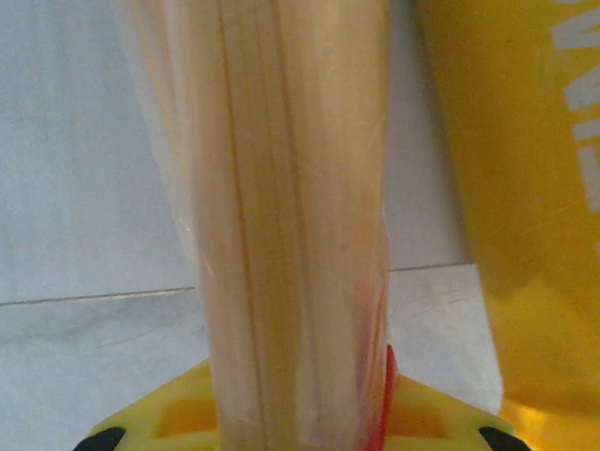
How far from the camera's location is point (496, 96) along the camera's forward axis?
9.3cm

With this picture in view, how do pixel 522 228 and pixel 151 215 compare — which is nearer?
pixel 522 228

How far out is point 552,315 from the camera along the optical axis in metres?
0.093

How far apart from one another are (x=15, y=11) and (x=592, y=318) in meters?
0.171

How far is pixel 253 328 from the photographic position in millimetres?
61

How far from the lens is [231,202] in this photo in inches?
2.47

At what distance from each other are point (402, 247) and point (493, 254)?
0.025m

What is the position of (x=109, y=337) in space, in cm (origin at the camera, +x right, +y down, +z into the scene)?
(-9.0, 5.3, 19.0)

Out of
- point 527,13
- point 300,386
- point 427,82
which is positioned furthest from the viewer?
point 427,82

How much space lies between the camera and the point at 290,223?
0.064 meters

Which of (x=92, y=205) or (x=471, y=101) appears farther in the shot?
(x=92, y=205)

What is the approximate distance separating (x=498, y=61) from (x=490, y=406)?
0.160 metres

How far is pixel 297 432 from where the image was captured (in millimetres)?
61

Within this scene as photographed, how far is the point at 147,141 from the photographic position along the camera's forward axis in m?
0.120

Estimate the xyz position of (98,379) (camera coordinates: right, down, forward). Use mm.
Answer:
(-97, 74, 191)

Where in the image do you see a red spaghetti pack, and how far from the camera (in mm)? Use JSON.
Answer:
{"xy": [294, 239], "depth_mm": 64}

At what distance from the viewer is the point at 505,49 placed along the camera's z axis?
0.088 meters

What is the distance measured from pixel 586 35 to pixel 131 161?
0.377 feet
